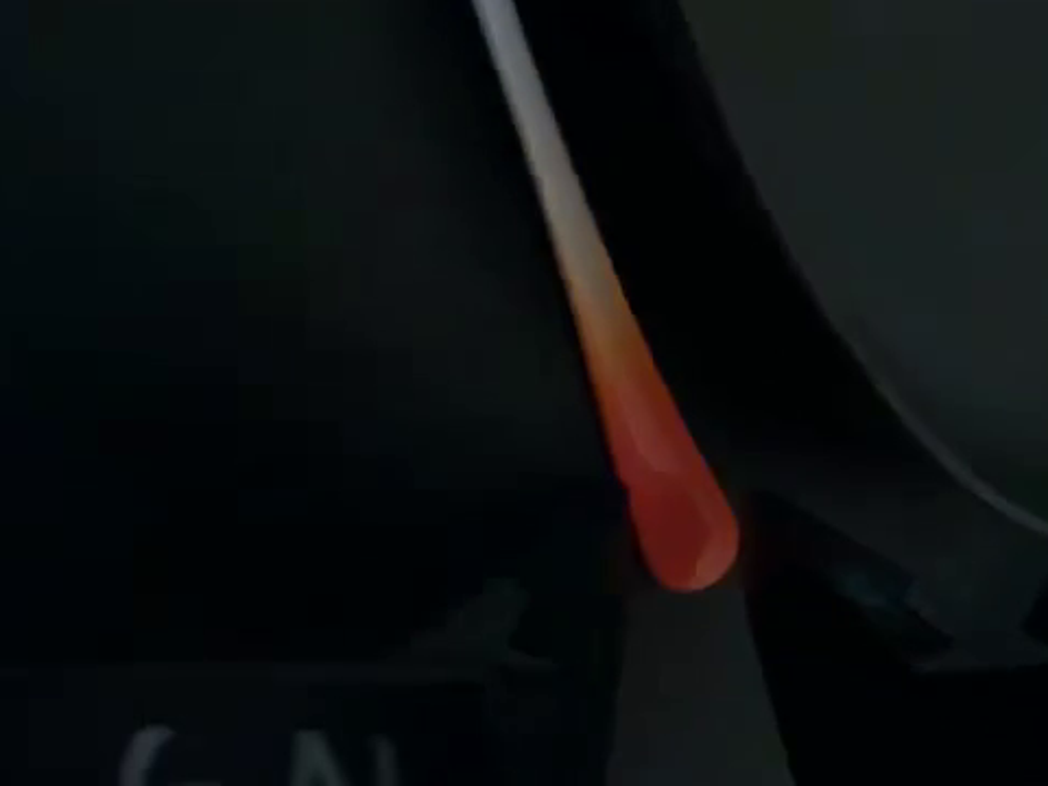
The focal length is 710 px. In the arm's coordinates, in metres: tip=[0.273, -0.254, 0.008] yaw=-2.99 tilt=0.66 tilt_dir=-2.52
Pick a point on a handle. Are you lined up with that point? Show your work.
Handle: pixel (667, 507)
Spot straight below the gripper: (692, 524)
Offset right in the picture ≈ -0.005 m
Offset up in the picture ≈ 0.003 m
Picture right, in the arm's axes = (cos(yaw), sin(yaw)) = (cos(-2.99), sin(-2.99)) = (-0.989, -0.151)
Picture up, in the arm's axes = (-sin(yaw), cos(yaw)) = (0.151, -0.989)
Move = offset right × picture right + offset up × picture up = -0.005 × (-0.989, -0.151) + 0.003 × (0.151, -0.989) = (0.005, -0.002) m
New position = tip + move = (0.273, -0.254) + (0.005, -0.002) = (0.278, -0.256) m
Length of the move = √(0.005² + (-0.002)²) = 0.005 m
Lined up (within 0.02 m)? 0.005 < 0.02, so yes
